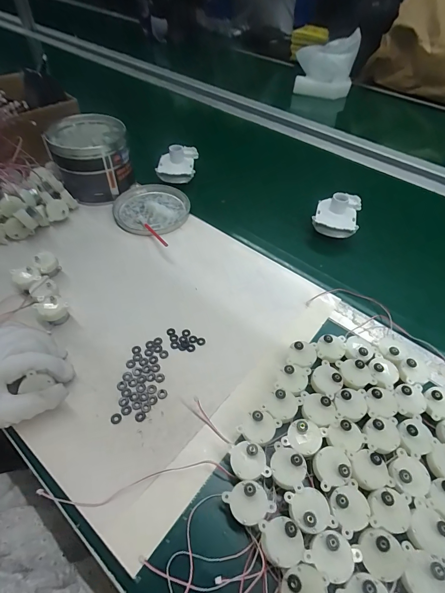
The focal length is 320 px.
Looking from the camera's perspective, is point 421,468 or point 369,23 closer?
point 421,468

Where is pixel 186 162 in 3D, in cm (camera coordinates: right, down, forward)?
(-7.1, -26.6, 62.7)

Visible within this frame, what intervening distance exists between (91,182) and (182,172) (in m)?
0.158

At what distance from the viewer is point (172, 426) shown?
326 mm

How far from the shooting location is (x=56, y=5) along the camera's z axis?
1.439 m

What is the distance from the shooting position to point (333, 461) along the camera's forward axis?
11.37 inches

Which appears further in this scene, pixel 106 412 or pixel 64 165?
pixel 64 165

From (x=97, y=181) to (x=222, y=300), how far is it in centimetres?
29.6

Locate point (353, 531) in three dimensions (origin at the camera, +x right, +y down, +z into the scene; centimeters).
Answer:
(10.7, 19.1, 25.7)

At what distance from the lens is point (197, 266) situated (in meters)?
0.468

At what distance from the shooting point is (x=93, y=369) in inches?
14.19

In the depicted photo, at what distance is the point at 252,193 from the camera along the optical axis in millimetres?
1139

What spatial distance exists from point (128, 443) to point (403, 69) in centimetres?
122.1

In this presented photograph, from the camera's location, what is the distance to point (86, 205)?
1.782ft

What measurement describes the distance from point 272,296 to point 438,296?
1.998ft

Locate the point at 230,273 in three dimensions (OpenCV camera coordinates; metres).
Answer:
(0.012, -0.033, 0.464)

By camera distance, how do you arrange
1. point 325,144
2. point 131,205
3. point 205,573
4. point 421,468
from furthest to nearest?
1. point 325,144
2. point 131,205
3. point 421,468
4. point 205,573

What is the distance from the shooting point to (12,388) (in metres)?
0.309

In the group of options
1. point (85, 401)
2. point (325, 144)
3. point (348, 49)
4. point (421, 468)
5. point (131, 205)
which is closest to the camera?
point (421, 468)

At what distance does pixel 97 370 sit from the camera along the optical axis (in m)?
0.360

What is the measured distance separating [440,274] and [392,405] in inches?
24.47

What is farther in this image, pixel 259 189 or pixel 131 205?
pixel 259 189

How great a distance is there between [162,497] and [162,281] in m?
0.263
